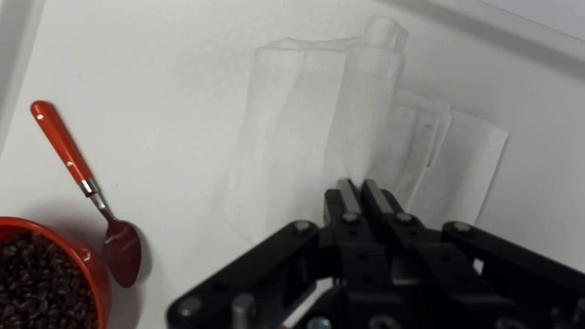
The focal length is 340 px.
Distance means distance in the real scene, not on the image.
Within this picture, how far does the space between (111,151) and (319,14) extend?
228 mm

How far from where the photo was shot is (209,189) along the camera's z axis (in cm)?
30.9

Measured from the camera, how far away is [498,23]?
245mm

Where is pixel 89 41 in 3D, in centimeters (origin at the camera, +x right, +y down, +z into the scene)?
(-18.6, -11.3, 30.8)

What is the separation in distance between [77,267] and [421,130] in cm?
33.0

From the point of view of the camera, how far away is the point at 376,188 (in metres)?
0.16

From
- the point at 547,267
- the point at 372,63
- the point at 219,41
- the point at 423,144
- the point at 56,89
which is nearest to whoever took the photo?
the point at 547,267

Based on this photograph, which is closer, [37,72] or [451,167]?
[451,167]

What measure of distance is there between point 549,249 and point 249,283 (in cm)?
29.1

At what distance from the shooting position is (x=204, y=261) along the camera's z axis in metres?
0.32

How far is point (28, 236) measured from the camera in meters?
0.32

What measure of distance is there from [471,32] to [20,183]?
0.43m

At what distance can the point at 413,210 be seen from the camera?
284mm

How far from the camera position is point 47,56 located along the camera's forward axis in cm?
31.5

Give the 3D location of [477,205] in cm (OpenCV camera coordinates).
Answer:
(15.3, 3.4, 27.8)

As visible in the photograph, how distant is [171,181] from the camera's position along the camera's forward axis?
313mm

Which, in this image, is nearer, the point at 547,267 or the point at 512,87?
the point at 547,267
